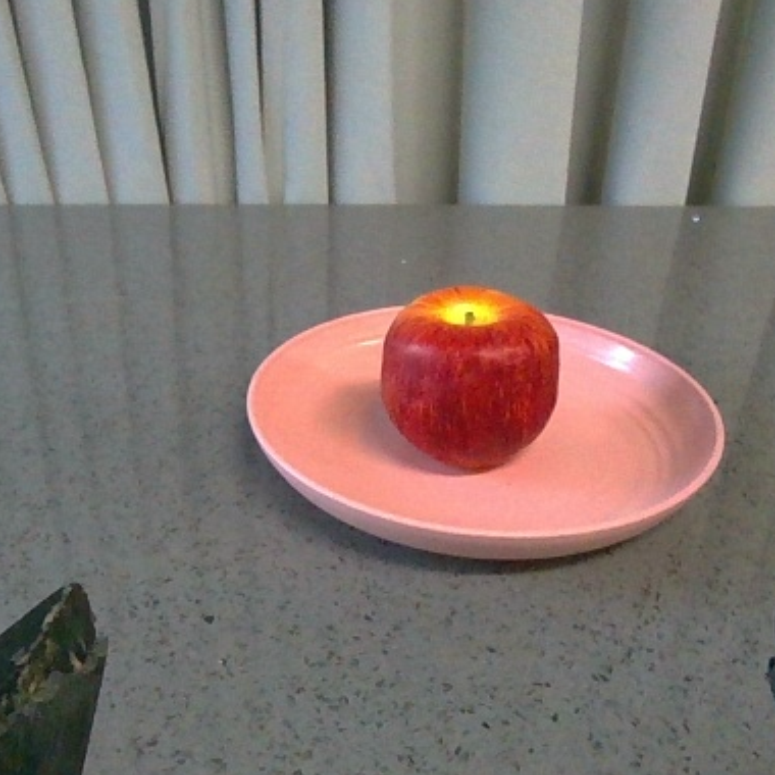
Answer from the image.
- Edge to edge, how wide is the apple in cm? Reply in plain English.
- About 6.8 cm, judging by the image.
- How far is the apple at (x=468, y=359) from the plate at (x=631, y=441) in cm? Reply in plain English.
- roughly 10.0 cm
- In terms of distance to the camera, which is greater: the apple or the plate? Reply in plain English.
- The plate is the more distant one.
